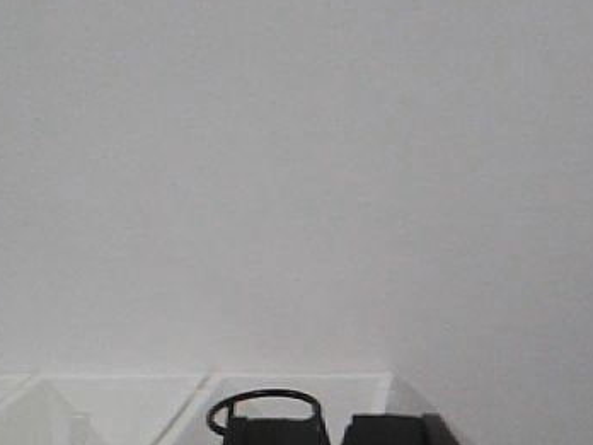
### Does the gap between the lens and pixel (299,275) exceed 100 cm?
no

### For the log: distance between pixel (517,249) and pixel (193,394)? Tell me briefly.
The estimated distance from pixel (193,394) to pixel (517,249) is 28.5 cm.

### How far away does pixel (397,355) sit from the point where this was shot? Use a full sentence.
From where the picture was taken, pixel (397,355) is about 69.5 cm away.

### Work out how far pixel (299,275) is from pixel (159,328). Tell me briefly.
The distance of pixel (299,275) from pixel (159,328) is about 13.3 cm.

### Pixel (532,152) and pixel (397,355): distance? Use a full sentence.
The direct distance between pixel (532,152) and pixel (397,355) works out to 19.8 cm.

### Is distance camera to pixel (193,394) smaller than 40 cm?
no

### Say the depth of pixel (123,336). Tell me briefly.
By my estimate, pixel (123,336) is 73.6 cm from the camera.

